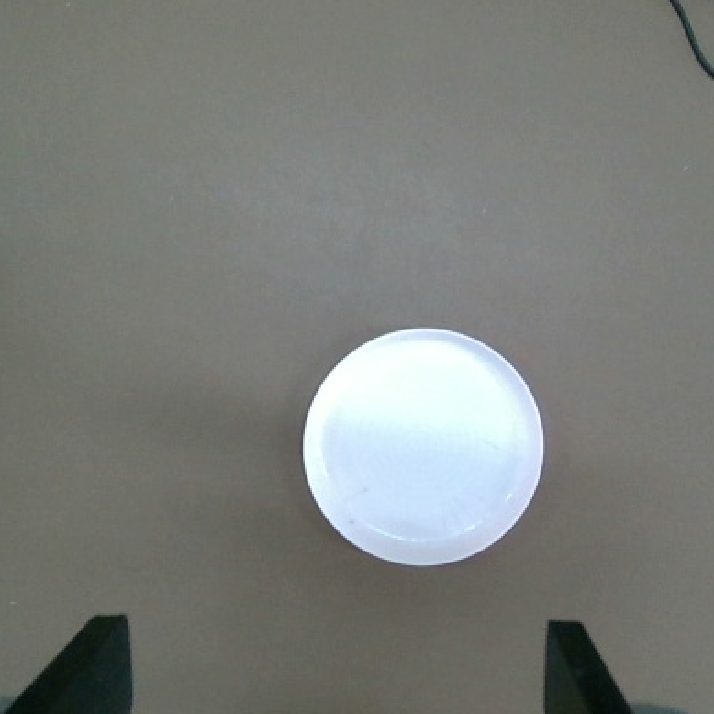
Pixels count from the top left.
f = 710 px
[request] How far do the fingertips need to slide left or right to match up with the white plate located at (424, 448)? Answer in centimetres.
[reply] 4.1 cm right, roughly.
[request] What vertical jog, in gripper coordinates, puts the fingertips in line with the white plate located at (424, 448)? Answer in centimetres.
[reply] It's 4.1 cm down.
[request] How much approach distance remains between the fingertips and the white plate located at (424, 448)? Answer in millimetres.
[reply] Looks like 396 mm.
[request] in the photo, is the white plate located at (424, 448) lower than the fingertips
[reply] No.
